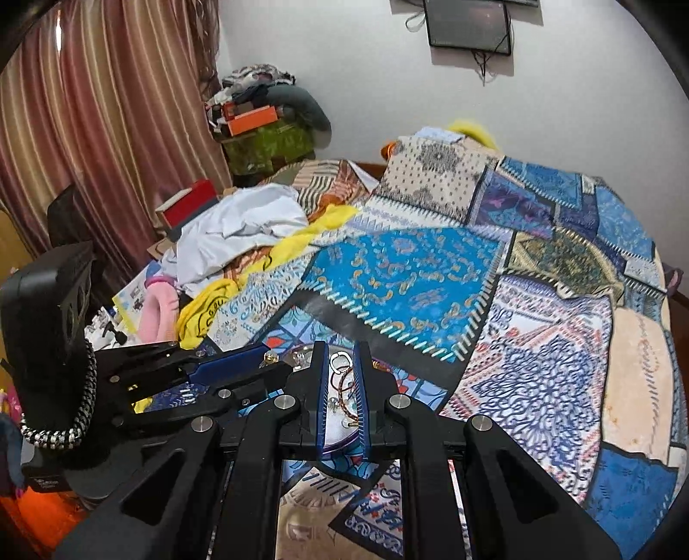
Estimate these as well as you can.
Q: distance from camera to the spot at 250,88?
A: I'd say 1.159 m.
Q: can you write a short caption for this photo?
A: a black robot gripper reaches over a bed with a colorful patchwork cover in a cluttered bedroom.
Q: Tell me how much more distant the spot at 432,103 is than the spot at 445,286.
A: by 0.789 m
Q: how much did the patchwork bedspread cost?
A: i can't tell its price from a photo.
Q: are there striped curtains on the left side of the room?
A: yes, long striped curtains hang on the left.
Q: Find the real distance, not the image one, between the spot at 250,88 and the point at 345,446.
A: About 1.666 m, straight-line.
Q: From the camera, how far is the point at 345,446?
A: 0.169 m from the camera.
